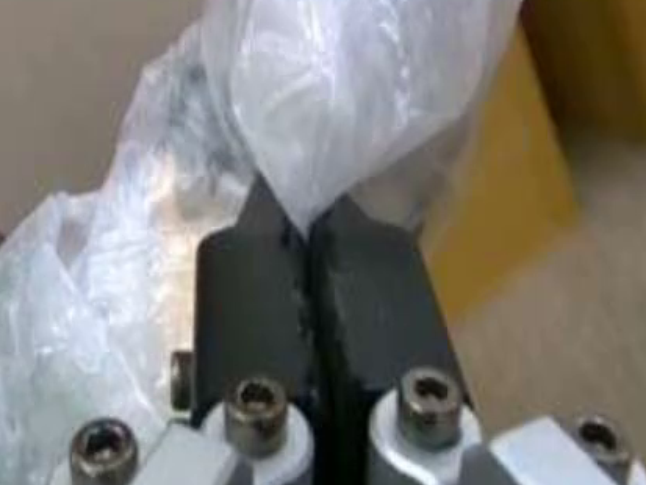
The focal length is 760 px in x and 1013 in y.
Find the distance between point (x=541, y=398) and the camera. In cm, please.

It's 51.7 cm away.

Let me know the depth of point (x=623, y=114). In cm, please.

Maybe 63.7 cm.

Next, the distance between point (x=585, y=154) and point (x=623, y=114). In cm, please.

The distance is about 5.1 cm.

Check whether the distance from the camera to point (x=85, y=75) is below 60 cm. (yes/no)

no

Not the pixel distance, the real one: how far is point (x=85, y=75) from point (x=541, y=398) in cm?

Estimated: 73.6 cm.

